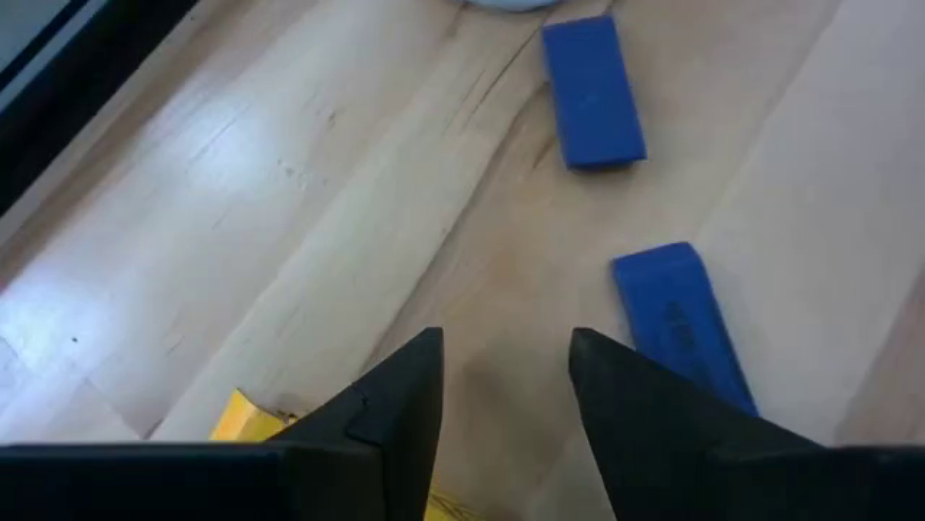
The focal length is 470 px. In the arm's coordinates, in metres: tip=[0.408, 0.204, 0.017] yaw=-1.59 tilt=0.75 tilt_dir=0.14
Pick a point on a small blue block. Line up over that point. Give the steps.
Small blue block: pixel (601, 139)
Spot straight below the gripper: (510, 346)
Gap right in the image ≈ 0.025 m
Gap up in the image ≈ 0.049 m
Image right, in the arm's axes = (cos(yaw), sin(yaw)) = (cos(-1.59), sin(-1.59)) = (-0.019, -1.000)
Image up, in the arm's axes = (-sin(yaw), cos(yaw)) = (1.000, -0.019)
Move = gap right * image right + gap up * image up = 0.025 * (-0.019, -1.000) + 0.049 * (1.000, -0.019) = (0.049, -0.026) m
New position = tip + move = (0.408, 0.204) + (0.049, -0.026) = (0.457, 0.178) m
Length of the move = sqrt(0.049^2 + (-0.026)^2) = 0.055 m
Lined up to begin with (within 0.02 m)? 0.055 >= 0.02, so no
